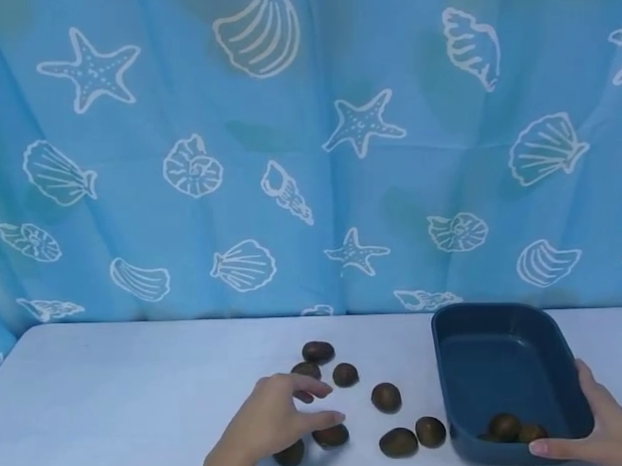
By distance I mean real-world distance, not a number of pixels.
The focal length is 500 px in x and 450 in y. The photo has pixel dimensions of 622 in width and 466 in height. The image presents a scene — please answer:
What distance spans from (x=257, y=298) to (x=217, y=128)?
29.6 cm

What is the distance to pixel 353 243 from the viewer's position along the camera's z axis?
0.70 metres

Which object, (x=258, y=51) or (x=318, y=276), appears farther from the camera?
(x=318, y=276)

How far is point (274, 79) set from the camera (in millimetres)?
569

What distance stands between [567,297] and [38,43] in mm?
769

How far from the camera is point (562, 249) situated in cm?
69.4

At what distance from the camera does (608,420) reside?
47.2 cm

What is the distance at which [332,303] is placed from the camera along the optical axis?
76.5 centimetres

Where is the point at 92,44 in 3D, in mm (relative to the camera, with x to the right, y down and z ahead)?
(-225, -213, 548)

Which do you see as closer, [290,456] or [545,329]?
[290,456]

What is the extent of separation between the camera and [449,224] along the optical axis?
66.9 cm

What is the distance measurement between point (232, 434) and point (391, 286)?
36.3 cm

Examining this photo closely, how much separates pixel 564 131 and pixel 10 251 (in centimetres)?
76.6

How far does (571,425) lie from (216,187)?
53.8cm

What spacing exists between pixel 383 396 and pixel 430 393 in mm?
71

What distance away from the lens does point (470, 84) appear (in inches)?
21.80

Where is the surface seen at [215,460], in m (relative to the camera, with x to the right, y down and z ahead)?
(-0.091, 0.238, 0.454)

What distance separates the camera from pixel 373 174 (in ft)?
2.12

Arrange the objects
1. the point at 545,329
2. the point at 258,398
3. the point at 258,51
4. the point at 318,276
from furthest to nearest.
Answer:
the point at 318,276, the point at 545,329, the point at 258,51, the point at 258,398

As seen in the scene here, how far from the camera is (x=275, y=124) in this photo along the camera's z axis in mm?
604

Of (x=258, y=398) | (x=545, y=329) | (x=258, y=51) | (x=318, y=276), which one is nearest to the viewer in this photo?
(x=258, y=398)

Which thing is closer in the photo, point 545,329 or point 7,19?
point 7,19

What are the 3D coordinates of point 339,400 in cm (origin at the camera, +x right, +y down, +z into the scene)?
(3.7, 24.0, 62.0)
